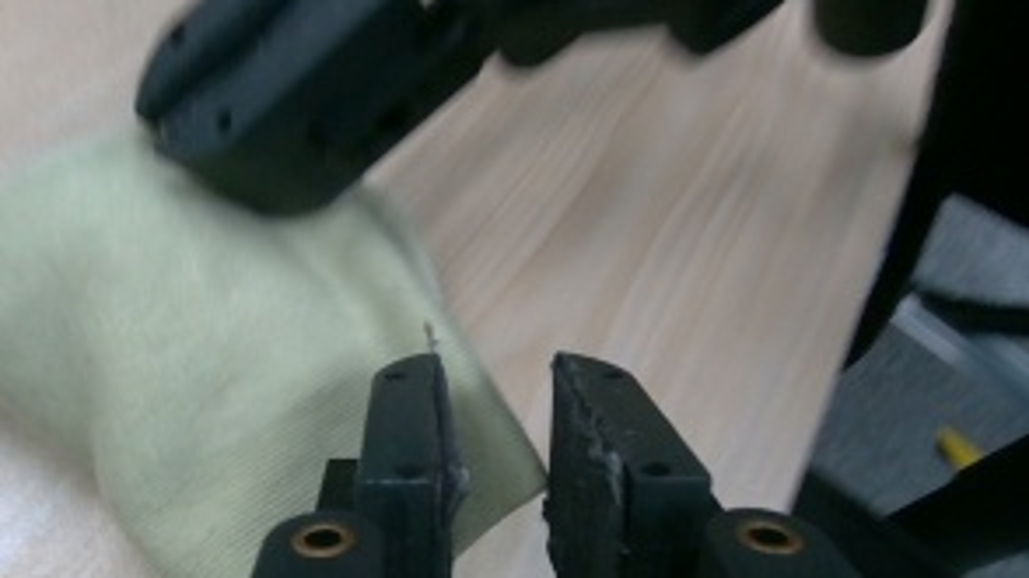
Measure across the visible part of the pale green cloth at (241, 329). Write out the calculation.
Actual size ~ 5.8 cm
Endpoints: (97, 478), (371, 198)
Apparent size = sqrt((371 - 97)**2 + (478 - 198)**2) = 392 px
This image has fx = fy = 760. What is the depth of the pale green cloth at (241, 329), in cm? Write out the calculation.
Depth = focal length * actual size / apparent size = 760 * 5.8 / 392 = 11.2 cm
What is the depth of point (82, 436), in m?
0.108
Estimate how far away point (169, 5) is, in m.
0.161
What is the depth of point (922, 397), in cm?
121.0
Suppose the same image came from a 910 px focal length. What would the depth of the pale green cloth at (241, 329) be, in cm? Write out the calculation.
Depth = focal length * actual size / apparent size = 910 * 5.8 / 392 = 13.5 cm
